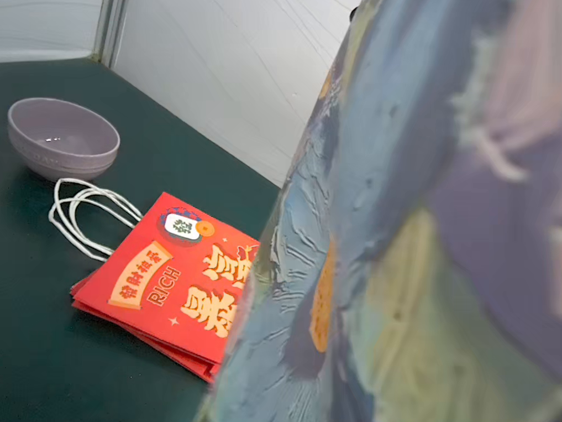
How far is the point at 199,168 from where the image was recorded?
26.81 inches

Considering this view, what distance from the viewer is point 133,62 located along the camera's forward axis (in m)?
0.851

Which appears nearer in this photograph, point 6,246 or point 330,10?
point 6,246

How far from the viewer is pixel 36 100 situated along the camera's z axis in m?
0.504

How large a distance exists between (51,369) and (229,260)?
0.728 ft

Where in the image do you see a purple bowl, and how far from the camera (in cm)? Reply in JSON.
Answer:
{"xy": [63, 137], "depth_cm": 53.0}

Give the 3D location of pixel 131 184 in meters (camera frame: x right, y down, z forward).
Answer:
(-0.209, -0.032, 0.564)

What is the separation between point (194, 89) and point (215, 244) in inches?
16.82

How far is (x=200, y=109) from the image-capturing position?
0.836 m

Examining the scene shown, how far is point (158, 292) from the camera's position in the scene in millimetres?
420

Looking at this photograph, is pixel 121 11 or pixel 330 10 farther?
pixel 121 11

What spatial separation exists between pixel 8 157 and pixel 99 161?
0.368ft

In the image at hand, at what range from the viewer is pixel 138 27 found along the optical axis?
82.2 centimetres

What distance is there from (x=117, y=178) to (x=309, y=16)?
42.8 centimetres

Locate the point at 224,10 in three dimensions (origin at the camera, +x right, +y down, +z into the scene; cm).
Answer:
(-10.0, -34.9, 75.2)

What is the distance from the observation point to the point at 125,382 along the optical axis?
350 mm

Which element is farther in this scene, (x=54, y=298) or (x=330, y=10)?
(x=330, y=10)

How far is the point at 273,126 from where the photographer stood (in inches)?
31.31
